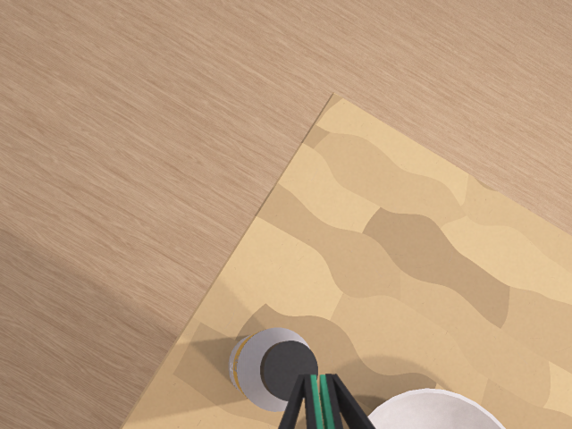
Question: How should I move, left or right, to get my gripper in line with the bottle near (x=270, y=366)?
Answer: Confirmed: left.

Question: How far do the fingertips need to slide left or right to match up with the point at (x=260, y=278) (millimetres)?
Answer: Approximately 29 millimetres to the left.

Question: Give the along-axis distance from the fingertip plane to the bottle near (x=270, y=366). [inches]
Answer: Still 2.9 inches.

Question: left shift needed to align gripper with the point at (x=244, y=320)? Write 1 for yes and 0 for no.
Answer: 1

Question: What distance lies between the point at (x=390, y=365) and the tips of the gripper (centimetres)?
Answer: Around 24.8 centimetres to the point at (x=390, y=365).

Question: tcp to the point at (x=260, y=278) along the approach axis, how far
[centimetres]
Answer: Looks like 21.0 centimetres.

